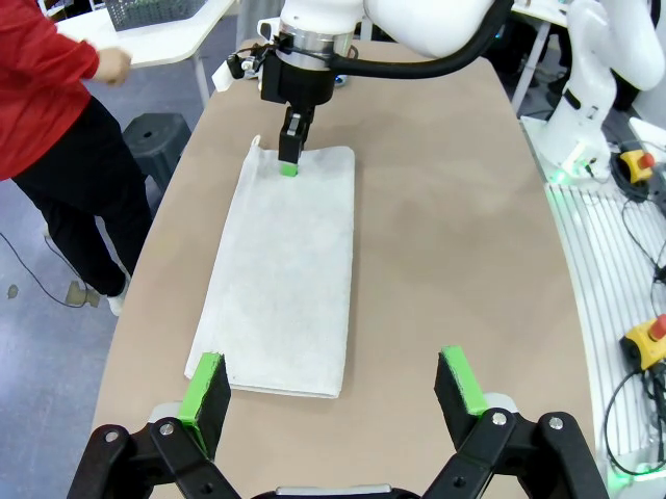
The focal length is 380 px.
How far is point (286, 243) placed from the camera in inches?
18.89

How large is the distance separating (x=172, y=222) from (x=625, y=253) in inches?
35.29

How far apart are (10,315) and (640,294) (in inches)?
90.11

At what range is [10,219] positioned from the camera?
1586mm

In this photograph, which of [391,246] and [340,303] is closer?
[340,303]

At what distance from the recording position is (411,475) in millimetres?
335

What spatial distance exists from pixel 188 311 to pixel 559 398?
46.0 centimetres

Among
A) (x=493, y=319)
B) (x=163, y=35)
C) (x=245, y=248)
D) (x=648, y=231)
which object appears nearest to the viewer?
(x=493, y=319)

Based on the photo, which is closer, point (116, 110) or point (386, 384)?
point (386, 384)

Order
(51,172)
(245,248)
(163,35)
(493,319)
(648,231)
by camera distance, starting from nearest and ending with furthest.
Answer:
(493,319)
(245,248)
(51,172)
(648,231)
(163,35)

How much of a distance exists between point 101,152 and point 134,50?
0.339 m

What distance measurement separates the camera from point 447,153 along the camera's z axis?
0.586 meters

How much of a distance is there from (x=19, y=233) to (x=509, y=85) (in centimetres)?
308.2

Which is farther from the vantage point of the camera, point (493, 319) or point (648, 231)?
point (648, 231)

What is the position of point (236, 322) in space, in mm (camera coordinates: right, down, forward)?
(-110, 77, 422)

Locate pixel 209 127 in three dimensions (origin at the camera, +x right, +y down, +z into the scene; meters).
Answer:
(-0.214, -0.226, 0.612)

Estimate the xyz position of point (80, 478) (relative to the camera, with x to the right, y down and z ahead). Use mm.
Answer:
(-60, 54, 65)

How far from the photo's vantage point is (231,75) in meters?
0.434

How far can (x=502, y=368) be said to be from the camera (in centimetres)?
39.7

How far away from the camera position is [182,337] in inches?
16.20

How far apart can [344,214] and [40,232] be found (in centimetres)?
186.3

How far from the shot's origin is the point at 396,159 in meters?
0.572

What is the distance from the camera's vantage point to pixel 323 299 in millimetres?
441
